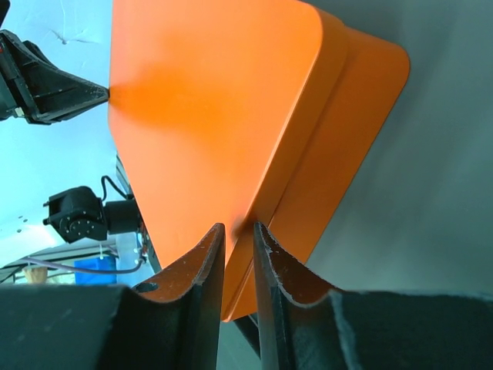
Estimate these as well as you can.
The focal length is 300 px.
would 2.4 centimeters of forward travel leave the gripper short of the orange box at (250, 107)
Yep

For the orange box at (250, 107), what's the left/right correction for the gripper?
0.6 centimeters right

